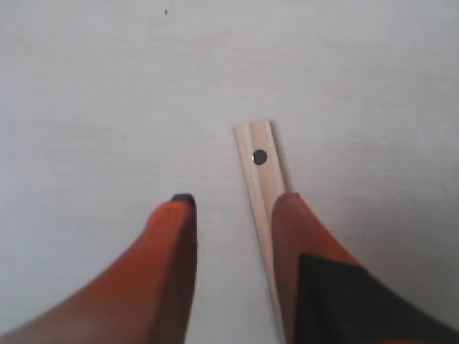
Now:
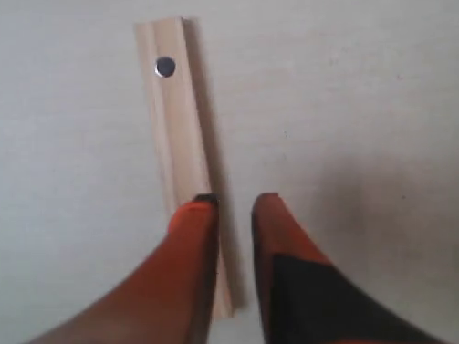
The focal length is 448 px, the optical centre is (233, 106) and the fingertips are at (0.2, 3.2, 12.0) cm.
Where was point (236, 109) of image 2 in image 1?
[320, 195]
